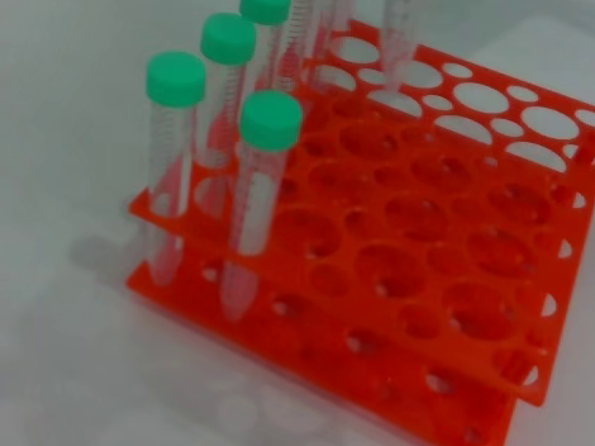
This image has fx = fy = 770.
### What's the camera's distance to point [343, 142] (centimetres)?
Maybe 37.0 cm.

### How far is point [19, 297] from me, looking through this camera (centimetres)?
Its depth is about 32.1 cm.

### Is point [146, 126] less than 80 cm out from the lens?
Yep.

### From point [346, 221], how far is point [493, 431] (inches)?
I get 3.9 in.

